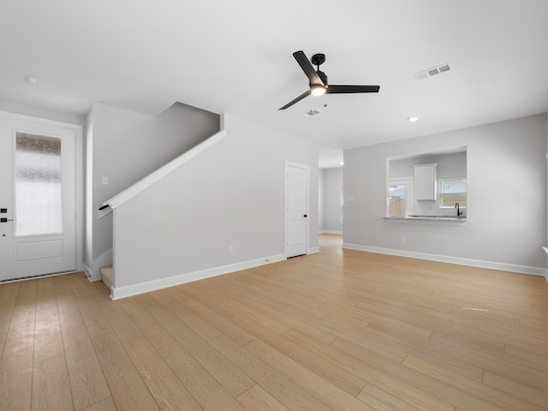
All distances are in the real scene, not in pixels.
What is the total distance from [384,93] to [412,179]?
217 inches

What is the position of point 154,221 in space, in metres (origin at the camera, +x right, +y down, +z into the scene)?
(-1.66, 0.22, 3.36)

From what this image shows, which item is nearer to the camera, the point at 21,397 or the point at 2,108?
the point at 21,397

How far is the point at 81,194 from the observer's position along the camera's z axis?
4.10m

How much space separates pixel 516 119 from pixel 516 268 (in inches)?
104

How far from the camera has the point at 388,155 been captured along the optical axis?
627 cm

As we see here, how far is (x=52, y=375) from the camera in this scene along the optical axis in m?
1.62

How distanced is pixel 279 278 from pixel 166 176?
233 centimetres

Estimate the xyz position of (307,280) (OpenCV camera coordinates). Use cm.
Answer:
(50, 117, 395)

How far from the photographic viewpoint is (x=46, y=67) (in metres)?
2.69

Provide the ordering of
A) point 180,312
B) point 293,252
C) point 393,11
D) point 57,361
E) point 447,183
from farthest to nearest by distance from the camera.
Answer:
point 447,183 > point 293,252 > point 180,312 > point 393,11 > point 57,361

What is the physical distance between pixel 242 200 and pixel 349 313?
262 cm

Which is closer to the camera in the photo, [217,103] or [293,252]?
[217,103]

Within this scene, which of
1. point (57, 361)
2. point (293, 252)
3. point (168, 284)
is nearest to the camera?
point (57, 361)

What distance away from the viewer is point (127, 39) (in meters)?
2.30

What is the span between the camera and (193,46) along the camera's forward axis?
8.06 ft

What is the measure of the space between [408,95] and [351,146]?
306 centimetres

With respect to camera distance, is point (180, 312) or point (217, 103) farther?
point (217, 103)

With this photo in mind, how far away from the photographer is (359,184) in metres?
6.75

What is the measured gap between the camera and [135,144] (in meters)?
4.15

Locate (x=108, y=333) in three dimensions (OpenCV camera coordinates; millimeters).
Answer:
(-1507, 1164, 2182)

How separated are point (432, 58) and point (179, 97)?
316cm

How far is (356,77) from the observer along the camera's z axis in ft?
10.2
